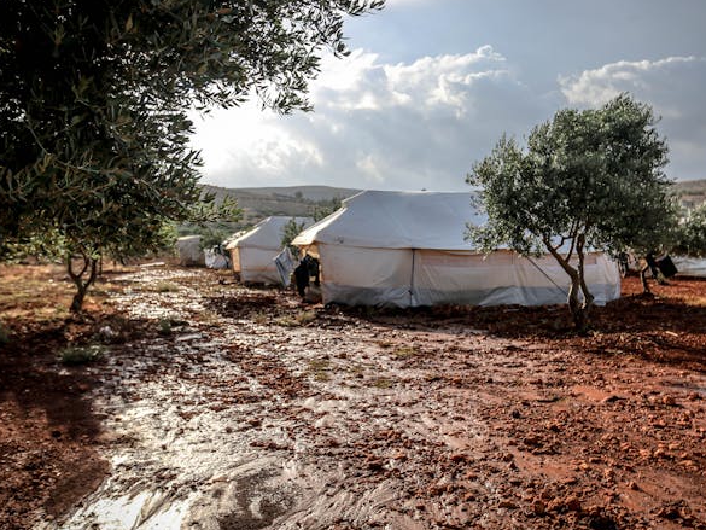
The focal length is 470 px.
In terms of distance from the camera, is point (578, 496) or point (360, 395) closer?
point (578, 496)

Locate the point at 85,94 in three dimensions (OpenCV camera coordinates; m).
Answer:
(-1.97, -1.26, 3.61)

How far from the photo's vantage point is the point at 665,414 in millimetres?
5796

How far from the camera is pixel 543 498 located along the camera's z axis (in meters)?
3.91

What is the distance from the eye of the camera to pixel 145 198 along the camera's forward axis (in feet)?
13.6

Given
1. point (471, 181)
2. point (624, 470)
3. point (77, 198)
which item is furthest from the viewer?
point (471, 181)

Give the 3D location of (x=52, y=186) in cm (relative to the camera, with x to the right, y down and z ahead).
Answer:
(-199, -52, 328)

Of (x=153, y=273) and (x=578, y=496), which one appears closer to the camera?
(x=578, y=496)

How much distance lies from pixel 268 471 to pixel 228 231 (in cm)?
5224

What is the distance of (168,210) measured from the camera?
4200 millimetres

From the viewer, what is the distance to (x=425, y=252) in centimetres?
1736

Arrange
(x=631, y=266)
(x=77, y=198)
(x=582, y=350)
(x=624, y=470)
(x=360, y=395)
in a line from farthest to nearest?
(x=631, y=266) > (x=582, y=350) > (x=360, y=395) > (x=624, y=470) > (x=77, y=198)

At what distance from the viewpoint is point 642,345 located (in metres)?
9.82

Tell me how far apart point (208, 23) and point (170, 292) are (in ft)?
68.9

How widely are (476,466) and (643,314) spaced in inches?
488

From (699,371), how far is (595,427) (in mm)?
3869

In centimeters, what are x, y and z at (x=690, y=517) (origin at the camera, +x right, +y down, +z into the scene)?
(263, 196, 357)

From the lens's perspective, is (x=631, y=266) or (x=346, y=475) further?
(x=631, y=266)

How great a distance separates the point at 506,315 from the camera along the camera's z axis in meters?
14.8

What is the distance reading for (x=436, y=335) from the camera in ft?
40.2

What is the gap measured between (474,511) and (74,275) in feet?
46.9

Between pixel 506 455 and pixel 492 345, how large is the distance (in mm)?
6066

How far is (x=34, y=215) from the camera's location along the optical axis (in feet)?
11.5
